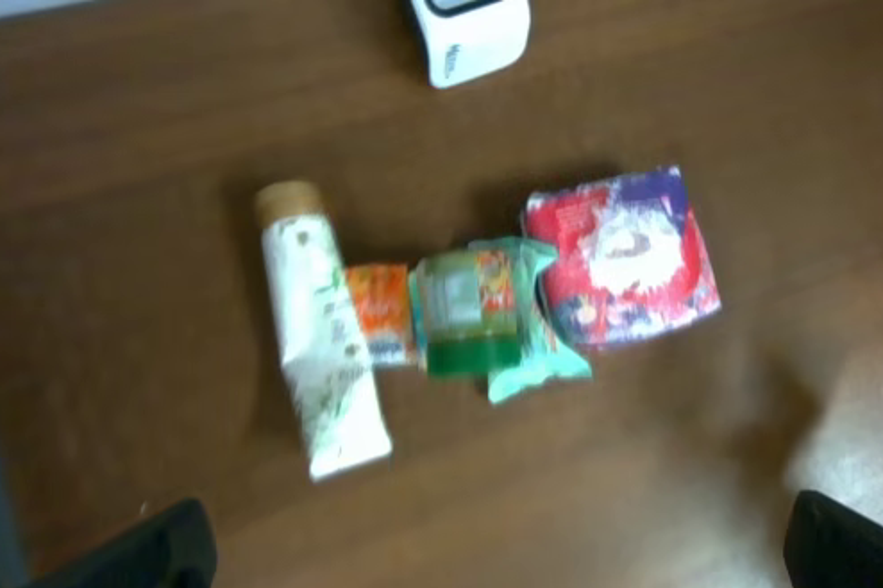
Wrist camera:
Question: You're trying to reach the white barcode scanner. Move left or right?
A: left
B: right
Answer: A

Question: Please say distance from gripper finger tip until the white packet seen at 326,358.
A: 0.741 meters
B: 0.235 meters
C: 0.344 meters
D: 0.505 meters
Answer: C

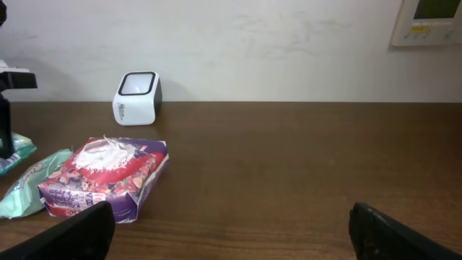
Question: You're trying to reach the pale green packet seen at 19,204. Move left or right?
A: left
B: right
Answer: A

